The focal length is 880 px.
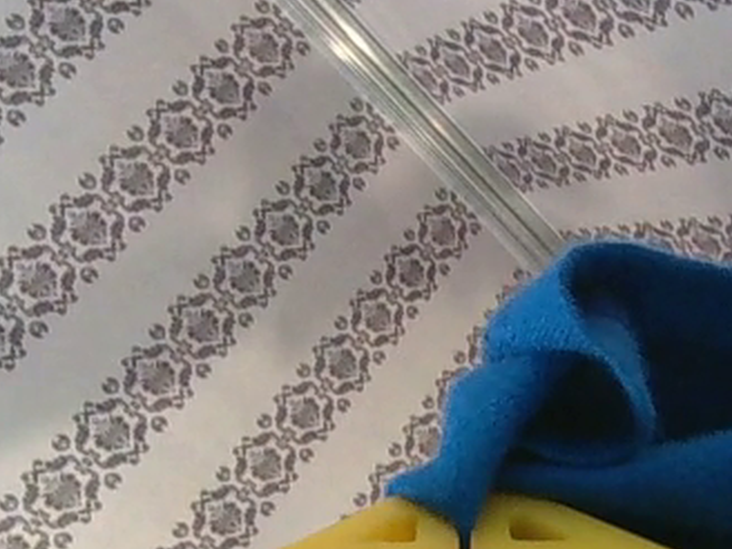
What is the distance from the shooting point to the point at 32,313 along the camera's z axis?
771 millimetres

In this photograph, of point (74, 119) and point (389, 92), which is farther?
point (389, 92)

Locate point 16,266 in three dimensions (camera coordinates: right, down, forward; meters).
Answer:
(-0.290, -0.008, 0.764)

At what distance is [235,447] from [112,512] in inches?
4.63

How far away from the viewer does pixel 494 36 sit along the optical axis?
2.473 ft

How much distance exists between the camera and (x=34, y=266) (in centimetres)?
77.0

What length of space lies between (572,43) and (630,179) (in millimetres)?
163

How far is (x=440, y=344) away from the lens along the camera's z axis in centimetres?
94.5

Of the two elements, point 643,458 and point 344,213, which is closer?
point 643,458

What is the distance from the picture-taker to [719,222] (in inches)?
29.90

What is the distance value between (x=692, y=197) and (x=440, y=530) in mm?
741

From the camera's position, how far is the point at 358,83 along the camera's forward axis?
895 millimetres

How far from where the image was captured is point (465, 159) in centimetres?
93.2

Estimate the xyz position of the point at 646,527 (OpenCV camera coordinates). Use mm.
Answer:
(28, 25, 88)

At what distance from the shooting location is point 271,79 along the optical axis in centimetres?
85.8

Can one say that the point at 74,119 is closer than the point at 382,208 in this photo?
Yes

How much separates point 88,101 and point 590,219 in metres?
0.50
